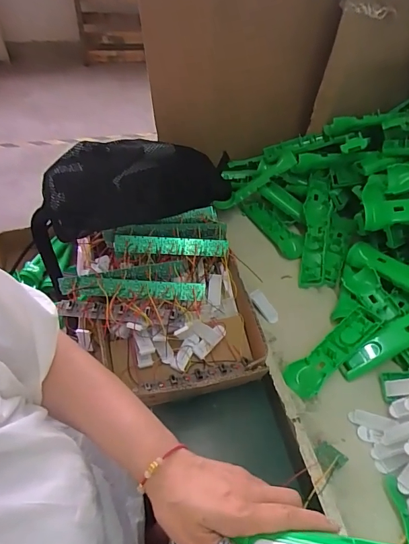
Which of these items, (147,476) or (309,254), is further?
(309,254)

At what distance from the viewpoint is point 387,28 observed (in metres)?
0.586

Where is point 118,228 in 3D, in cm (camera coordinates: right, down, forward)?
(-11.4, -5.7, 51.8)

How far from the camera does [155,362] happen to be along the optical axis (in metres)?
0.511

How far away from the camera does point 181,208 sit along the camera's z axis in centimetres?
55.3

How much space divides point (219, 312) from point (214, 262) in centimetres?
8.1

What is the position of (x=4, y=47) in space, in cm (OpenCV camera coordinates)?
(-63.5, -71.4, 124.6)

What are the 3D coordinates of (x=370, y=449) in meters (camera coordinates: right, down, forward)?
(0.202, 0.216, 0.476)

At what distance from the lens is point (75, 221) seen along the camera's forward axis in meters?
0.505

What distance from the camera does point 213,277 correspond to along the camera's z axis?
1.893 ft

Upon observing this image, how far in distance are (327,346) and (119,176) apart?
0.357 m

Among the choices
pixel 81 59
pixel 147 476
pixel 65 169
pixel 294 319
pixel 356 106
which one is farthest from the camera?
pixel 81 59

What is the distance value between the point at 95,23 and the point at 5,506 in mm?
1436

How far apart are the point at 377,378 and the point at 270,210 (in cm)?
32.3

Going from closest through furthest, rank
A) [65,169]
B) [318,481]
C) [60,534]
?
[60,534] < [318,481] < [65,169]

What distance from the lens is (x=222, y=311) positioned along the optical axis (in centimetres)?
56.9

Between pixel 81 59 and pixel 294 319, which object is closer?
pixel 294 319

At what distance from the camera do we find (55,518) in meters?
0.258

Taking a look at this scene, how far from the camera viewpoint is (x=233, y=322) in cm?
55.4

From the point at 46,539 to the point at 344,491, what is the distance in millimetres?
332

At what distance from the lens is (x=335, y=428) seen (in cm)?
49.2

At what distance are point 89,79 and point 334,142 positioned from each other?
108.5 centimetres

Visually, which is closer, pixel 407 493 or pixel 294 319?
pixel 407 493
